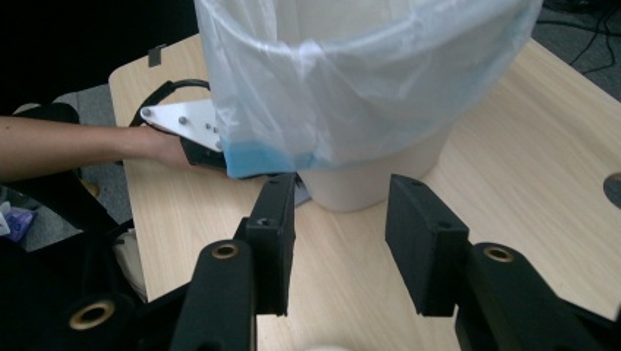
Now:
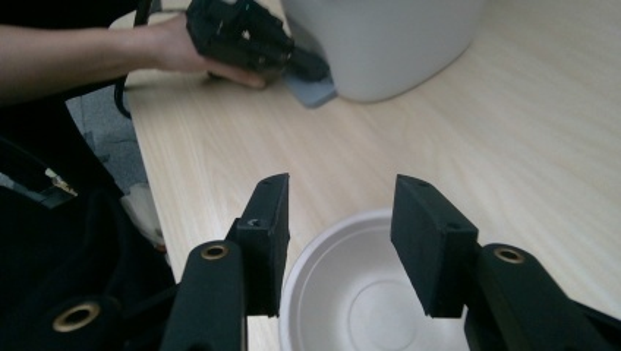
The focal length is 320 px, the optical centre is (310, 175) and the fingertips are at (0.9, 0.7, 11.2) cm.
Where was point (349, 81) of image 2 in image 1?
[322, 189]
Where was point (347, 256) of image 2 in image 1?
out of view
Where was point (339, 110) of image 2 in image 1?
[312, 213]
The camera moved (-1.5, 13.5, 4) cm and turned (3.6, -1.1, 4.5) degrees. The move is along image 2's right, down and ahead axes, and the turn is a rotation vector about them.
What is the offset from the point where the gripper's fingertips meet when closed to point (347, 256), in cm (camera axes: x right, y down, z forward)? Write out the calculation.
Same point in image 1: out of view, so can't triangulate
Depth ≈ 22.6 cm
Right of the camera = (x − centre x) × depth / focal length = (347 − 310) × 22.6 / 320 = 2.6 cm
Down from the camera = (y − centre y) × depth / focal length = (256 − 175) × 22.6 / 320 = 5.7 cm
Offset = (right, down, depth) − fingertips = (2.6, 5.7, 22.6) − (0.9, 0.7, 11.2) = (1.7, 5.0, 11.4) cm
Is that point where the fingertips would close? no
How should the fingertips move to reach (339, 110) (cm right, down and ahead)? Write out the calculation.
Same point in image 1: (312, 213)
Lens distortion: small
With the camera's turn undone = (312, 213) rotated by (-3.6, 1.1, -4.5) degrees = (322, 233)
Parallax in y = 233 − 110 = 123 px
Pixels from centre = 233 − 175 = 58 px
Depth = (focal length × move down − pixels from centre × move ahead) / parallax = (320 × 13.5 − 58 × 4) / 123 = (4320 − 232) / 123 = 4088 / 123 = 33.2 cm
Right of the camera = (x − centre x) × depth / focal length = (339 − 310) × 33.2 / 320 = 3.0 cm
Down from the camera = (y − centre y) × depth / focal length = (110 − 175) × 33.2 / 320 = -6.7 cm
Offset = (right, down, depth) − fingertips = (3.0, -6.7, 33.2) − (0.9, 0.7, 11.2) = (2.1, -7.4, 22.0) cm
Is that point where the fingertips would close? no
